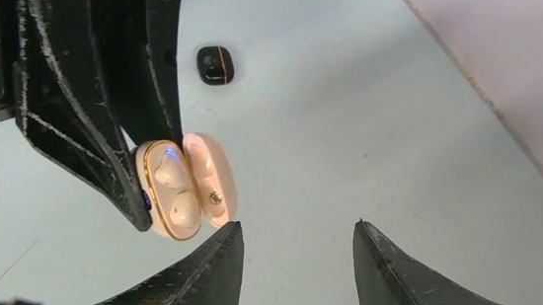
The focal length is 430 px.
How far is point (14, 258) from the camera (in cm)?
41.5
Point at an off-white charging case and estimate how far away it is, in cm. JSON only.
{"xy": [187, 180], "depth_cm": 21.1}
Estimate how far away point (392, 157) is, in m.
0.589
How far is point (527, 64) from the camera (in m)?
0.623
